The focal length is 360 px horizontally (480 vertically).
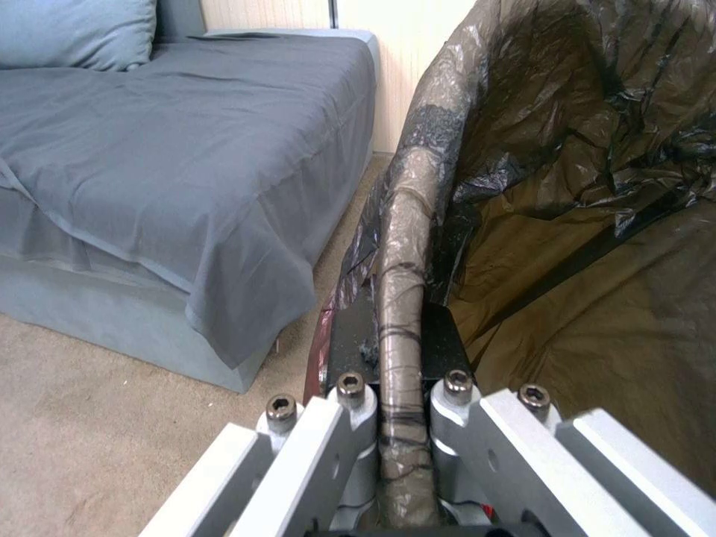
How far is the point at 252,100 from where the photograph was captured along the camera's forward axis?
67.2cm

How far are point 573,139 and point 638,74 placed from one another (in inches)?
1.29

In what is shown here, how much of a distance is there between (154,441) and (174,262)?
0.26 m

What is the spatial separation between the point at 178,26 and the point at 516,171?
114.4 cm

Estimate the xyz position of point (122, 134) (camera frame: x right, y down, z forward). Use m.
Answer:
(-0.385, -0.170, 0.593)

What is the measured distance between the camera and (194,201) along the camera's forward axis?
1.491 feet

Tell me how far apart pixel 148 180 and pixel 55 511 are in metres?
0.38

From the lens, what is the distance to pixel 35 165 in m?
0.52

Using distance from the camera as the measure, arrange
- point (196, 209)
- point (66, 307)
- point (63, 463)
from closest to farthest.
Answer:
point (196, 209), point (63, 463), point (66, 307)

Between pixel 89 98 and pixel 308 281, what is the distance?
571 millimetres

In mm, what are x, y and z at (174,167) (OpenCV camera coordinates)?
(-254, -110, 506)

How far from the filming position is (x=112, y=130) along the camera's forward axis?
0.61 meters

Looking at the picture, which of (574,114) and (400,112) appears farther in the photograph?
(400,112)

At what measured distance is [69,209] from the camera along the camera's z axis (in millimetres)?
492

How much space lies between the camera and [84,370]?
676mm

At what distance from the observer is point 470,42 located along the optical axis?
0.14 m

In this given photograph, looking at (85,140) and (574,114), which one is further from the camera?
(85,140)

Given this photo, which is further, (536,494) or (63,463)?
(63,463)

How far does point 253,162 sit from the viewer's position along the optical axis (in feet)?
1.68

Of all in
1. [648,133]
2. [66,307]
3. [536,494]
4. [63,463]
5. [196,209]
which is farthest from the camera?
[66,307]

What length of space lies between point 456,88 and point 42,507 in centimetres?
69.0

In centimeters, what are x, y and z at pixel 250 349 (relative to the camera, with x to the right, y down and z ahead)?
(-15.4, 8.3, 52.7)

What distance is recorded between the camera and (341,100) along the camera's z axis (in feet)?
2.44
